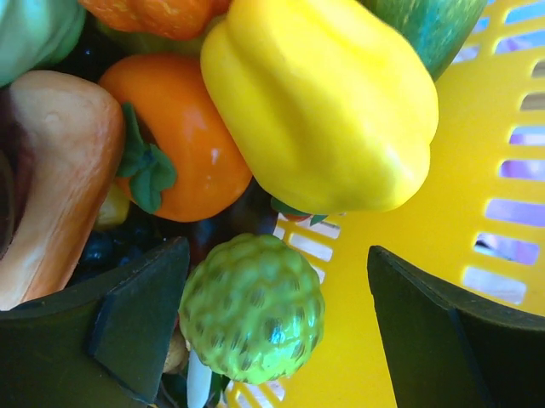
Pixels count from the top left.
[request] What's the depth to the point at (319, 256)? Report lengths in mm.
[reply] I'd estimate 210 mm.
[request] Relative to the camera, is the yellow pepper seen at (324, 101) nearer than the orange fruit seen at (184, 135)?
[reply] yes
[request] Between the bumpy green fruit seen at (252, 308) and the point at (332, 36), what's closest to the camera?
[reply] The point at (332, 36) is in front.
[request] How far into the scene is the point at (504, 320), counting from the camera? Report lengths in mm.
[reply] Its depth is about 66 mm.
